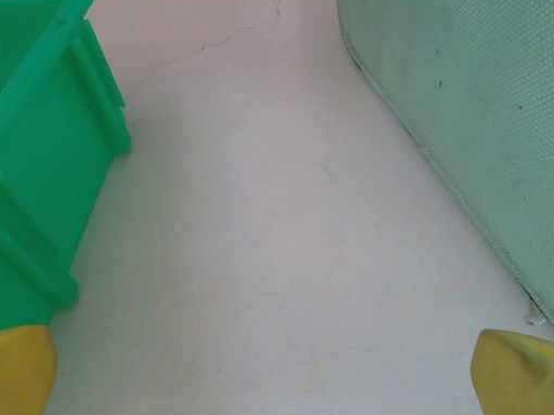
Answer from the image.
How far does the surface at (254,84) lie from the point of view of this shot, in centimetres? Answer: 26.2 cm
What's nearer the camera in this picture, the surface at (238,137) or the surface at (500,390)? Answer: the surface at (500,390)
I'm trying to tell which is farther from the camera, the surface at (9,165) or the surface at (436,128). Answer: the surface at (436,128)
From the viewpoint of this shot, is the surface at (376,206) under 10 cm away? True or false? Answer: false
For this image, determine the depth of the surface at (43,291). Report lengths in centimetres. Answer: 15.8 cm
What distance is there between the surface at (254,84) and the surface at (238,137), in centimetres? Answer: 4.8 cm
